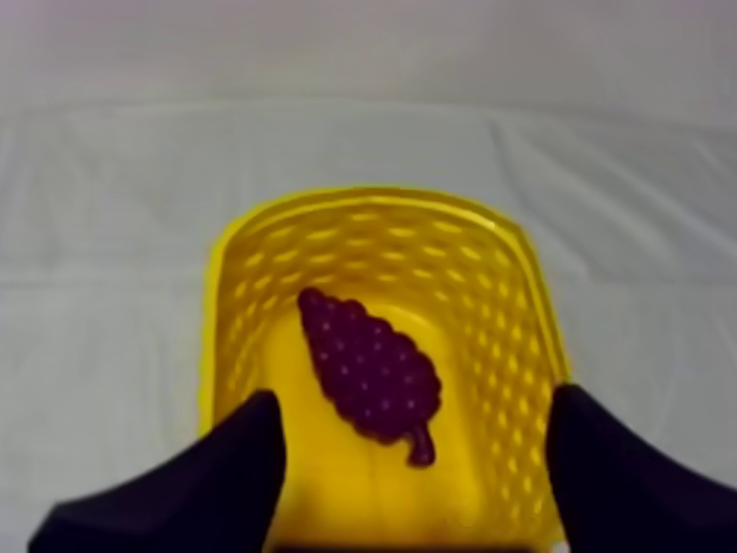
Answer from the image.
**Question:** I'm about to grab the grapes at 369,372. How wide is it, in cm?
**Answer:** 6.3 cm

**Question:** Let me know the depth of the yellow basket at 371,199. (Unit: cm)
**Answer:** 32.8 cm

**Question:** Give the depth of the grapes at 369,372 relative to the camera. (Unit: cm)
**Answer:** 32.9 cm

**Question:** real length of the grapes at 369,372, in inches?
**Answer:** 4.6 in

